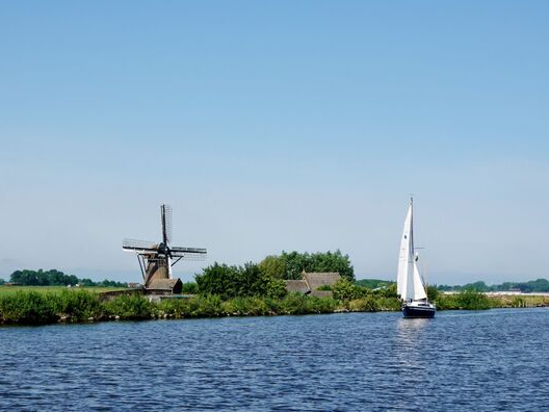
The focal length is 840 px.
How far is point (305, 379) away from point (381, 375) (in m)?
5.22

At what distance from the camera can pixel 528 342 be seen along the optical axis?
232ft

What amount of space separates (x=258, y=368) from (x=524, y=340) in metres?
32.9

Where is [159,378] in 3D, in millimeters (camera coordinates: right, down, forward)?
(-6101, 9141, 44665)

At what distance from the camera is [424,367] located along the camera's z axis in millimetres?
51440

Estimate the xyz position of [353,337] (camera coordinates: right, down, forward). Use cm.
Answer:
(684, 1146, 7334)

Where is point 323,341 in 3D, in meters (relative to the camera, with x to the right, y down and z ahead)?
(4.02, 11.05, 68.51)

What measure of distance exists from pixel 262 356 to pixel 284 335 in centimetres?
1930

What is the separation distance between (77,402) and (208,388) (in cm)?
700

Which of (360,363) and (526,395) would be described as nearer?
(526,395)

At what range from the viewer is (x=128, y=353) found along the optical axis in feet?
185

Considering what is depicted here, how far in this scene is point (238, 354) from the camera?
57.4 metres

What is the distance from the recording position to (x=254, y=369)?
4896 centimetres

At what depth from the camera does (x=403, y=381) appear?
45119 mm

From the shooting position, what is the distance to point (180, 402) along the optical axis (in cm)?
3683

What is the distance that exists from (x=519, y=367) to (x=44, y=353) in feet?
99.7

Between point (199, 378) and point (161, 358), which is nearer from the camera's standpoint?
point (199, 378)

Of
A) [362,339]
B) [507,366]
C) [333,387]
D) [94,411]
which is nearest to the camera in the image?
[94,411]

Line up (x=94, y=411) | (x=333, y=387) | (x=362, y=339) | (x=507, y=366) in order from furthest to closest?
(x=362, y=339)
(x=507, y=366)
(x=333, y=387)
(x=94, y=411)

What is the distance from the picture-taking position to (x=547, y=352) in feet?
204

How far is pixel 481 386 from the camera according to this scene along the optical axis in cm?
4301

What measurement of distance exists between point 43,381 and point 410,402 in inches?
728

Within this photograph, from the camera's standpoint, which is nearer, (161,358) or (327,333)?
(161,358)
